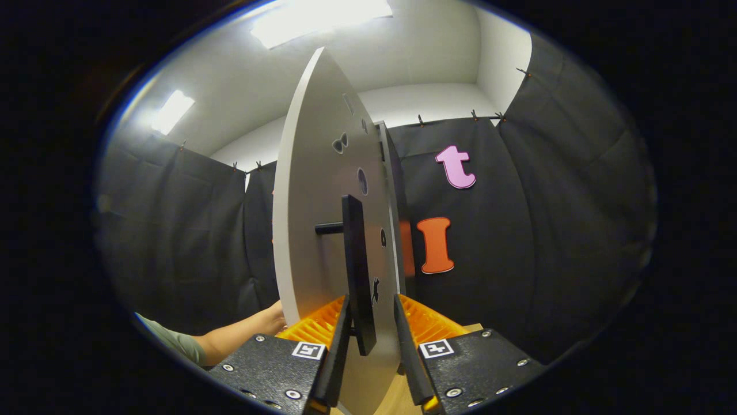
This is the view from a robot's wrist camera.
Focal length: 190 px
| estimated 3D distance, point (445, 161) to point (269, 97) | 199.5 centimetres |
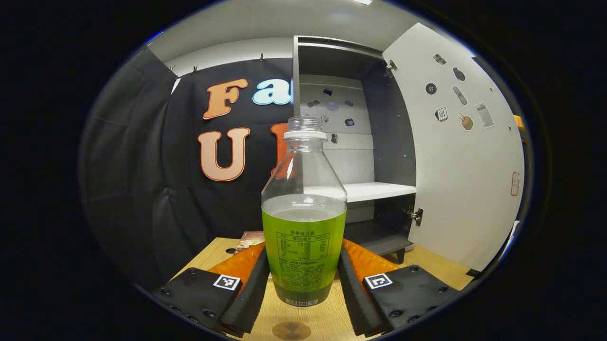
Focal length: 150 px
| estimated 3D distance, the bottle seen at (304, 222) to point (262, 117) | 80.3 centimetres |
